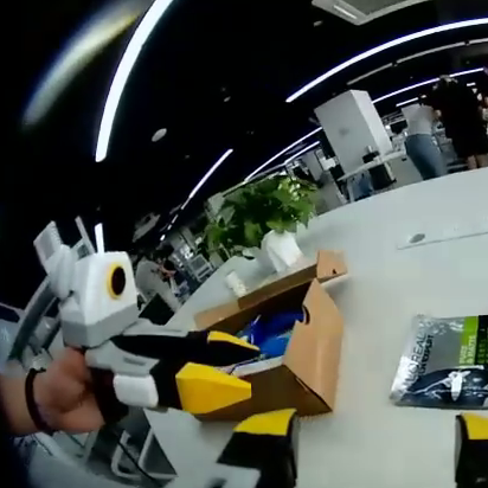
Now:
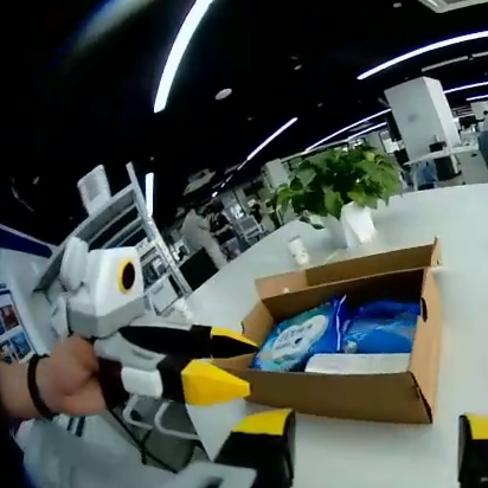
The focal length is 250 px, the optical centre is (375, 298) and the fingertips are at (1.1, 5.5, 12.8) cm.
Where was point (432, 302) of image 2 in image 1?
[318, 307]
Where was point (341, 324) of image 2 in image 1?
[255, 340]
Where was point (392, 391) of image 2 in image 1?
[277, 384]
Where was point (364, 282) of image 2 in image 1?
[270, 301]
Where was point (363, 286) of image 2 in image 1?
[271, 304]
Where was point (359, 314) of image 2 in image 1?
[270, 329]
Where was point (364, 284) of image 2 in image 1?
[272, 303]
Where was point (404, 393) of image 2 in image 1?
[287, 384]
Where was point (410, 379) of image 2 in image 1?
[287, 371]
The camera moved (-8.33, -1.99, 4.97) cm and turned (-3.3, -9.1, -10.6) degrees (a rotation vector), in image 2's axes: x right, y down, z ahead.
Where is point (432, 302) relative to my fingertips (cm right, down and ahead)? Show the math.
Same point in image 1: (318, 307)
Lens distortion: small
Without the rotation = (318, 307) rotated by (3.3, 9.1, 10.6) degrees = (359, 286)
Parallax in x = 359 - 432 = -73 px
Pixels from centre = 359 - 375 = -16 px
Depth = (focal length * move right - pixels from centre * move ahead) / parallax = (250 * (-8.33) - (-16) * 4.97) / (-73) = (-2082.5 - (-79.52)) / (-73) = -2002.98 / (-73) = 27.4 cm
Right of the camera ≈ 6.4 cm
Down from the camera ≈ 0.4 cm
Offset = (right, down, depth) - fingertips = (6.4, 0.4, 27.4) - (1.1, 5.5, 12.8) = (5.3, -5.1, 14.6) cm
Between the fingers? no
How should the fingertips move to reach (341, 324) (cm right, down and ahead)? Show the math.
Same point in image 1: (255, 340)
Lens distortion: too large to triangulate
Estimated depth ≈ 31.2 cm
Right of the camera = (x - centre x) * depth / focal length = (341 - 375) * 31.2 / 250 = -4.2 cm
Down from the camera = (y - centre y) * depth / focal length = (324 - 298) * 31.2 / 250 = 3.2 cm
Offset = (right, down, depth) - fingertips = (-4.2, 3.2, 31.2) - (1.1, 5.5, 12.8) = (-5.3, -2.3, 18.4) cm
Between the fingers? no
